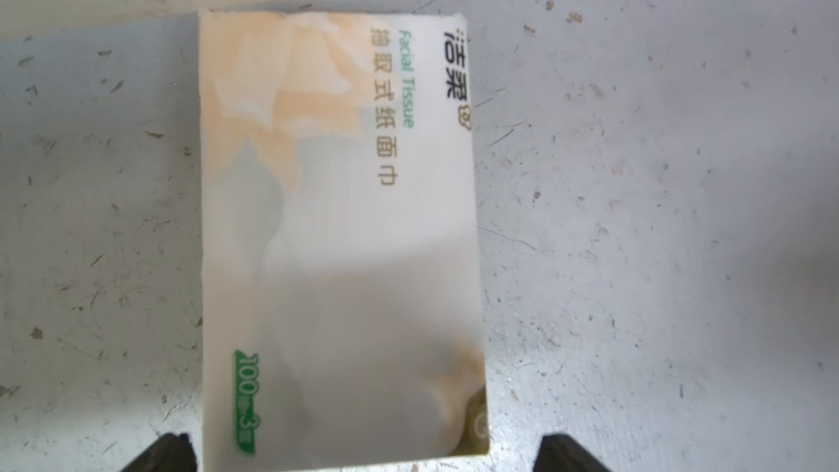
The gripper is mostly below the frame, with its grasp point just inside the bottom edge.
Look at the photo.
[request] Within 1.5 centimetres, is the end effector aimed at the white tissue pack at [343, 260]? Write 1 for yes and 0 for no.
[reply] 0
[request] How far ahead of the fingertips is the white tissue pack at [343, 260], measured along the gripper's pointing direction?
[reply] 1.2 inches
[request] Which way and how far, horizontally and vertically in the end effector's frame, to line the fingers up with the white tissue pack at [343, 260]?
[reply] left by 0.3 inches; up by 1.5 inches
